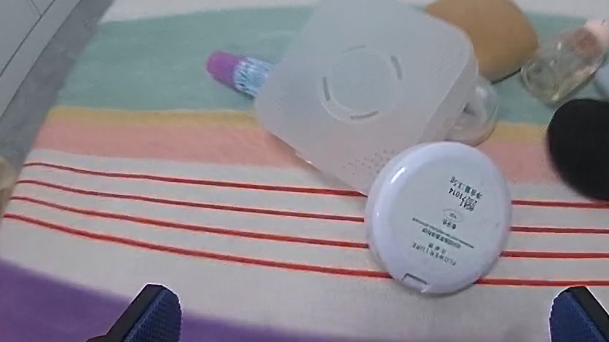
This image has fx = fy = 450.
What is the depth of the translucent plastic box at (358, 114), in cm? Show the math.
Real size: about 8.2 cm
Endpoints: (319, 171), (429, 14)
Apparent size = sqrt((429 - 319)^2 + (171 - 14)^2) = 192 px
Distance = focal length * real size / apparent size = 450 * 8.2 / 192 = 19.2 cm
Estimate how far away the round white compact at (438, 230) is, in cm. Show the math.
Real size: about 5.7 cm
Endpoints: (438, 142), (438, 295)
Apparent size = 295 - 142 = 153 px
Distance = focal length * real size / apparent size = 450 * 5.7 / 153 = 16.8 cm
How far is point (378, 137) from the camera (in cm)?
17.7
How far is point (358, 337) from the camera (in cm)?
16.7
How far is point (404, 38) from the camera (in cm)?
18.4
